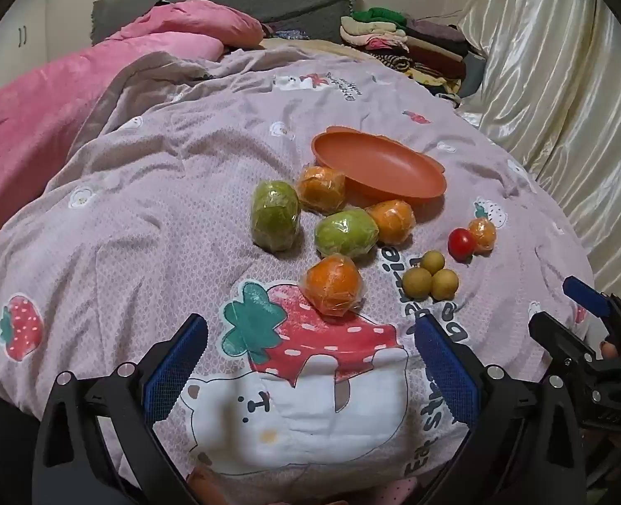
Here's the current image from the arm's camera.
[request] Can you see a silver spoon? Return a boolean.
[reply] false
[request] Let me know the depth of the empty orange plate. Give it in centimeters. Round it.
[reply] 29 cm
